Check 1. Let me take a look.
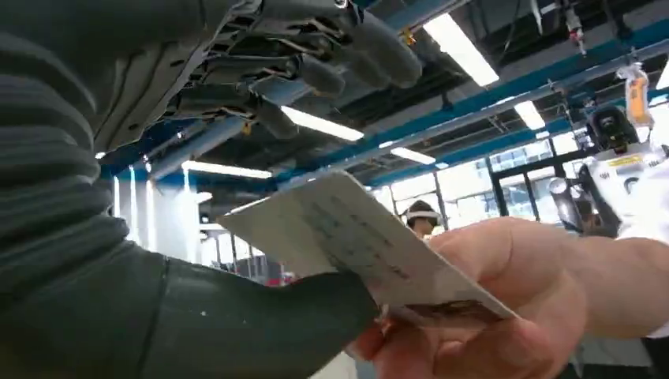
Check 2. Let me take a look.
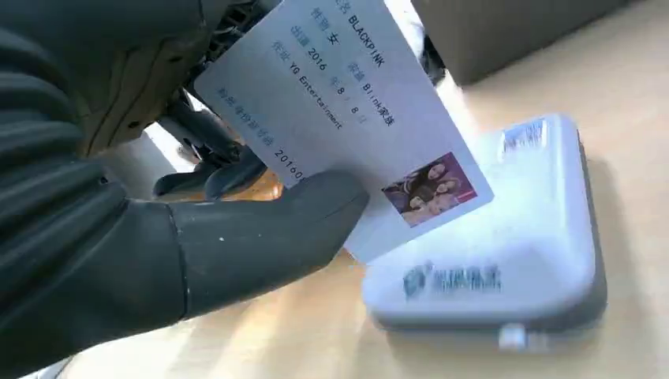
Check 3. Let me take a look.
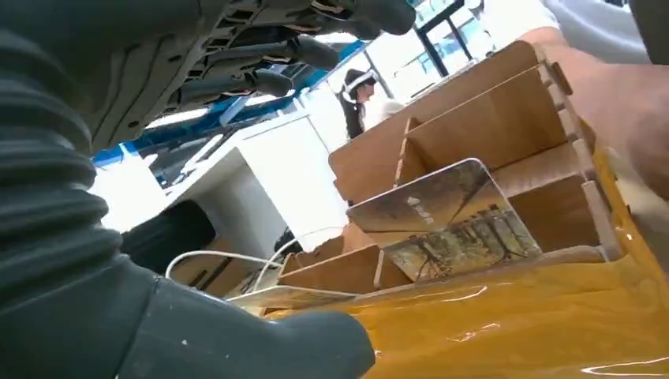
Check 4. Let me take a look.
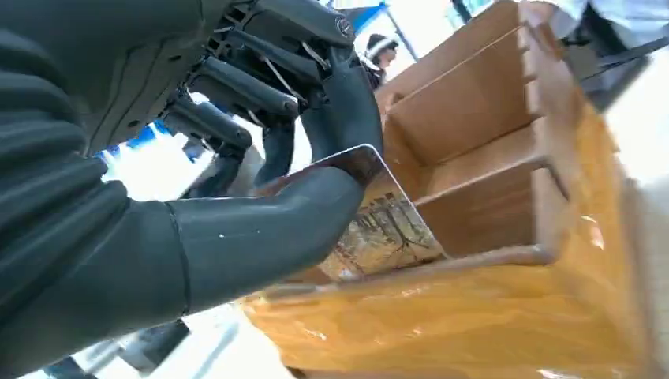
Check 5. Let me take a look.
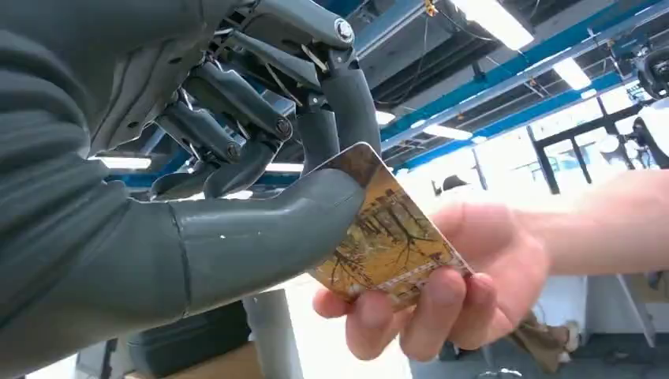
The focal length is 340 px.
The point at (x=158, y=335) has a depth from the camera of 0.63 meters.
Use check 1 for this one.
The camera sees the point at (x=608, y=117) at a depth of 1.59 meters.
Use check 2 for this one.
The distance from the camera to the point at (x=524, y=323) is 0.12 meters.
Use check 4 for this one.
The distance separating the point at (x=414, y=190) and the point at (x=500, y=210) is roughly 0.11 meters.
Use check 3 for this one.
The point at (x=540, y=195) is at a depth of 0.14 meters.
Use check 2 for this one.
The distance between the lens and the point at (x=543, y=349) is 0.12 meters.
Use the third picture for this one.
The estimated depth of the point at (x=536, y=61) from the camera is 0.21 meters.
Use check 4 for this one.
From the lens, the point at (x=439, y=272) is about 0.12 meters away.
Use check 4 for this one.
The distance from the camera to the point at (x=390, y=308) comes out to 0.14 meters.
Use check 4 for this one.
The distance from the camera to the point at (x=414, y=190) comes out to 0.24 meters.
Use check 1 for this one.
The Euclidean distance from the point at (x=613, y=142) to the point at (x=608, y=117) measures 0.13 meters.
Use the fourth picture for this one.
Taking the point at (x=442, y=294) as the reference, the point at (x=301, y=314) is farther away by 0.06 meters.
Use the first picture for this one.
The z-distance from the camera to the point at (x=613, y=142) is 1.57 meters.
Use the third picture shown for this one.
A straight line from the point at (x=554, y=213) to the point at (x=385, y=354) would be 0.10 meters long.
